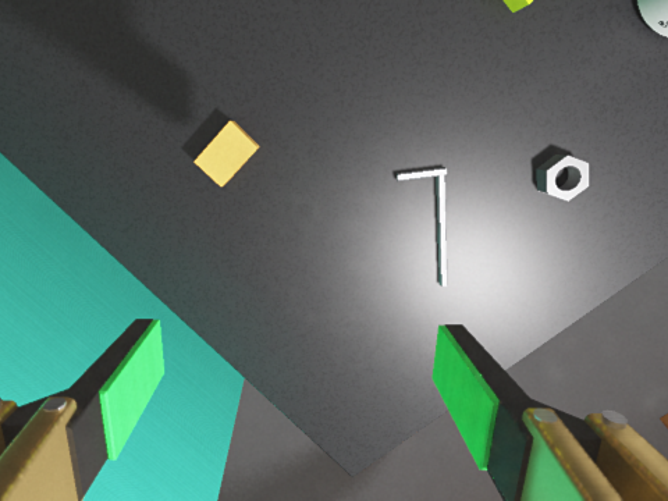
Question: Is the camera more than 400 millimetres away from point <312, 212>?
Answer: No

Question: distance from camera to the nut @ <572, 180> in millimeters?
Answer: About 300 millimetres

Question: depth from camera for the hex key @ <440, 212>
Answer in millimeters.
Answer: About 299 millimetres

Question: Depth of point <639, 387> minus depth of the block @ <227, 153> in millimeters?
Answer: About 974 millimetres

Question: please estimate depth for point <461, 249>
Answer in millimeters.
Answer: About 314 millimetres

Question: What is the depth value of point <107, 144> in millimeters?
Answer: About 271 millimetres

